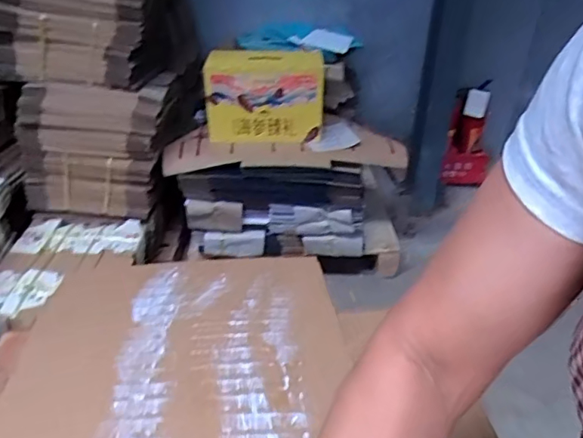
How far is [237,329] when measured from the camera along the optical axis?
723 millimetres

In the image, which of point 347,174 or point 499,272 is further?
point 347,174

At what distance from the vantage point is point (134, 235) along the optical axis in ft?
5.73

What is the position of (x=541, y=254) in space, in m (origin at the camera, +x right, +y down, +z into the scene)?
(0.133, 0.019, 0.275)

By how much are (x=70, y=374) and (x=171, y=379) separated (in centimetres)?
20.4

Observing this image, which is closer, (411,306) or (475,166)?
(411,306)

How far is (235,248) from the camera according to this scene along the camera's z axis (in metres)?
1.89

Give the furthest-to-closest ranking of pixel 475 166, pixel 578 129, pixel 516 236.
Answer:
pixel 475 166 > pixel 516 236 > pixel 578 129

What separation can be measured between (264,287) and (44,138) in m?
1.20

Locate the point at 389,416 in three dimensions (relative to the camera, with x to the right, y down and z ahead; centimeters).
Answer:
(5.9, 11.9, 31.1)

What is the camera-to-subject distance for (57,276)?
5.056 feet

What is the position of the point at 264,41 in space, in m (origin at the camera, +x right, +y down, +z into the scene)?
(-0.123, -0.813, 2.372)

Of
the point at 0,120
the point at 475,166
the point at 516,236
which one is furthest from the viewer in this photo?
the point at 475,166

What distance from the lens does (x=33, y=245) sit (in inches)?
66.30

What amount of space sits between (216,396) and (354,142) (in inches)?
55.39

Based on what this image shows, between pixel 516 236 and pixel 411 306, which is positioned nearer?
pixel 516 236

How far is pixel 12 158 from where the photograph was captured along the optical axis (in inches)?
69.10

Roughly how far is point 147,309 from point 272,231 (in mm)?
1121

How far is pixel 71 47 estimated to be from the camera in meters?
1.62

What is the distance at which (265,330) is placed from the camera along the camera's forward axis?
0.72 m

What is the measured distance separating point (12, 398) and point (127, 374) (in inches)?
6.26

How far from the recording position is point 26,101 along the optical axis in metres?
1.65

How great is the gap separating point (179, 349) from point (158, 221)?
47.13 inches
